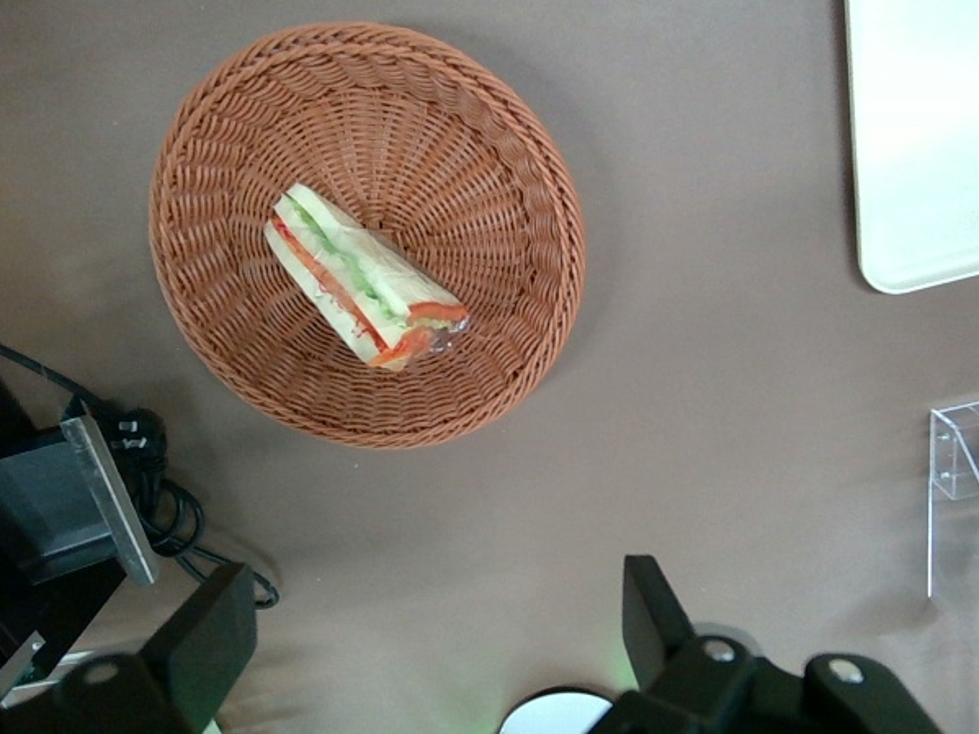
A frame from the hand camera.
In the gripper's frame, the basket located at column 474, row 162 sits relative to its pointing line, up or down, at 14 centimetres up.
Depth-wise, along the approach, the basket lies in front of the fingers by 31 centimetres.
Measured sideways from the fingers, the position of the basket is 2 centimetres left.
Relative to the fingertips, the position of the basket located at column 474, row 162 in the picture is higher.
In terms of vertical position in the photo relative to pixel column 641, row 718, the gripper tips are further up.
